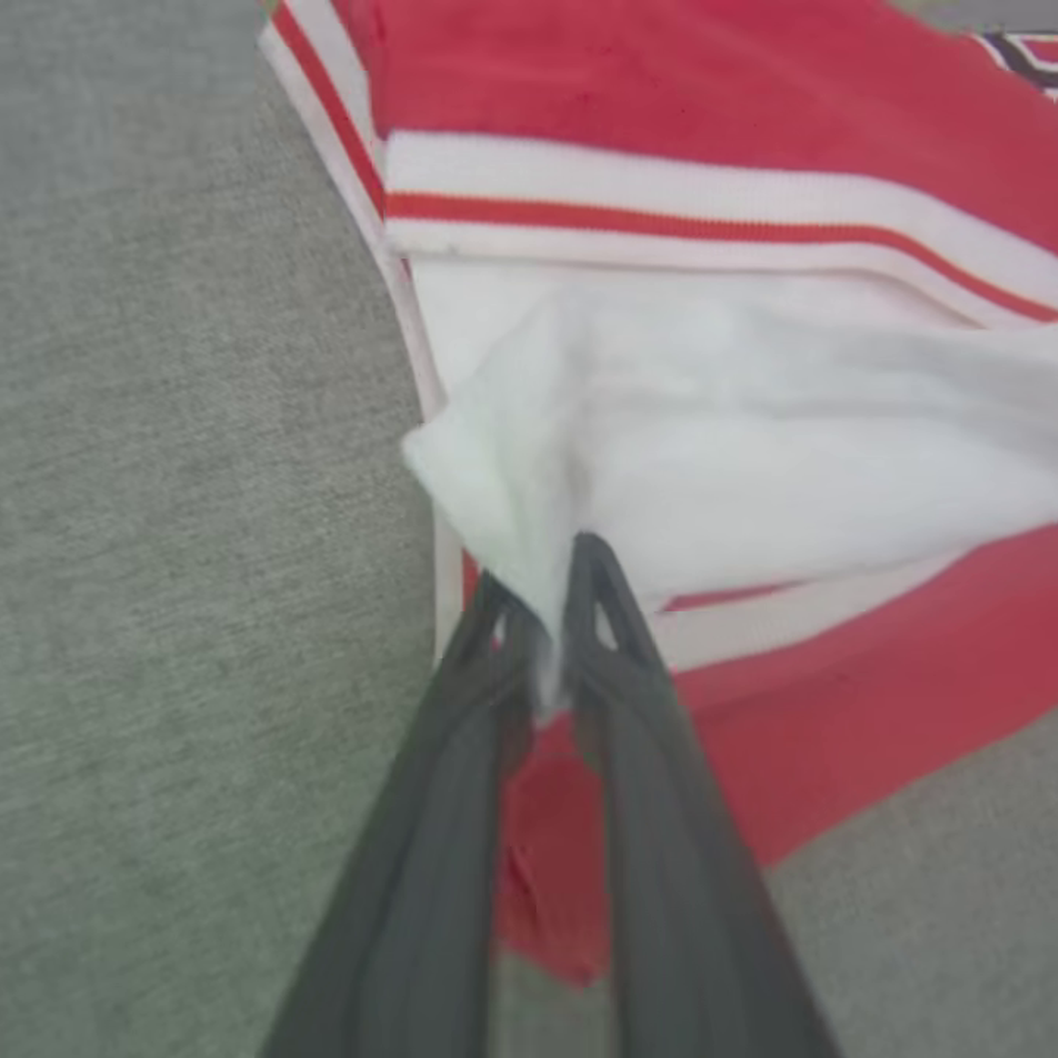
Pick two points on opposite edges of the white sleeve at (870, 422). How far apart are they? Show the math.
Actual size ≈ 5.1 cm
Edge pixels: (843, 293), (901, 567)
Size in pixels = √((901 − 843)² + (567 − 293)²) = 280 px
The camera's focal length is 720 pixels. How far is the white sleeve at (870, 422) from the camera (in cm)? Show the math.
Distance = focal length × actual size / size in pixels = 720 × 5.1 / 280 = 13.1 cm
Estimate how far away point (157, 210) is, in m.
0.13
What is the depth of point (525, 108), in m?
0.13
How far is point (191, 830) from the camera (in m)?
0.11
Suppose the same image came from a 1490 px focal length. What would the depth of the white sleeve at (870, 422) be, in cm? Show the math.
Distance = focal length × actual size / size in pixels = 1490 × 5.1 / 280 = 27.1 cm
